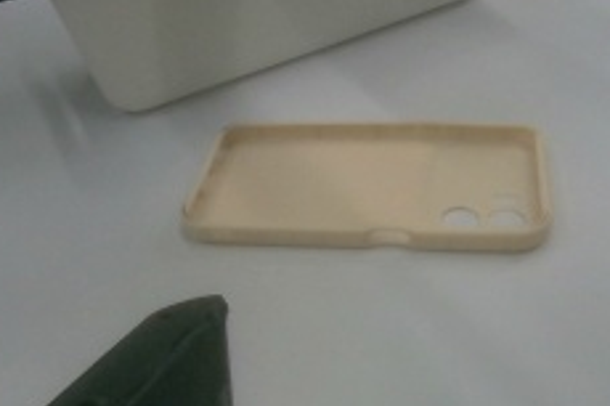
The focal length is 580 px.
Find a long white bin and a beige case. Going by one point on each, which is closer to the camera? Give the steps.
Long white bin: pixel (173, 30), depth ≈ 31.4 cm
Beige case: pixel (425, 187), depth ≈ 28.2 cm
Comparison: 28.2 < 31.4
Closer to the camera: beige case
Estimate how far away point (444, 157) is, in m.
0.295
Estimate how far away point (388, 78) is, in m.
0.347
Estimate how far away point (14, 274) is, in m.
0.260
